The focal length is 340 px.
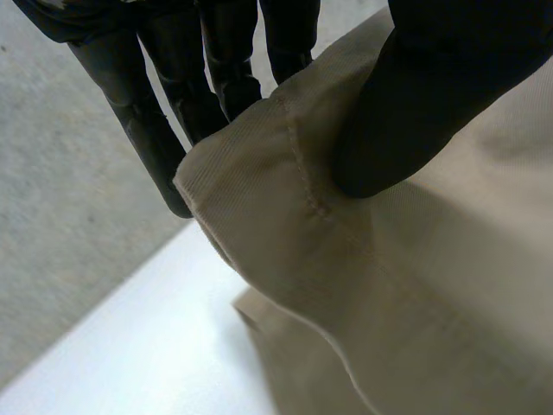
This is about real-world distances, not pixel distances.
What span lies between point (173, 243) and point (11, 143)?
23.9cm

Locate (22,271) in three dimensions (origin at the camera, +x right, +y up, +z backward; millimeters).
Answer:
(-337, -80, -444)

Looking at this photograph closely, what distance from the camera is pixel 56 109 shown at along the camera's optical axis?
1.439ft

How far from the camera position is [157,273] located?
1.503ft

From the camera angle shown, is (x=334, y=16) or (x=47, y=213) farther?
(x=334, y=16)

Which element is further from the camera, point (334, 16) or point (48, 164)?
point (334, 16)

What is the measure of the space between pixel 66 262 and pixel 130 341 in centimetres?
19.0

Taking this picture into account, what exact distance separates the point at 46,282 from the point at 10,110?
227 millimetres

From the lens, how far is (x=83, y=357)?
0.393m

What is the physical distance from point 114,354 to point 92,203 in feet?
0.722

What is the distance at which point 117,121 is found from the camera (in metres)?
0.475

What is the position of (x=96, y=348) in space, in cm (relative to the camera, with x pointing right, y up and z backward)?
(-21.0, -16.0, -38.9)

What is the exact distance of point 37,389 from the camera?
0.397 metres

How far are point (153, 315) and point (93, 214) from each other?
0.637ft

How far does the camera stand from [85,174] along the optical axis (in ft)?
1.526

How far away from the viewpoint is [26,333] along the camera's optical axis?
1.494ft

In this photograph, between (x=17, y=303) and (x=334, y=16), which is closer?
(x=17, y=303)

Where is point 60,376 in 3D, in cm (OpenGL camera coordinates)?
(-25.0, -19.1, -38.7)

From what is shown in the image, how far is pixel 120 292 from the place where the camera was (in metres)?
0.482

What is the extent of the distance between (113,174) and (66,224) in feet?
0.303

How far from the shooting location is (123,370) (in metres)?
0.322
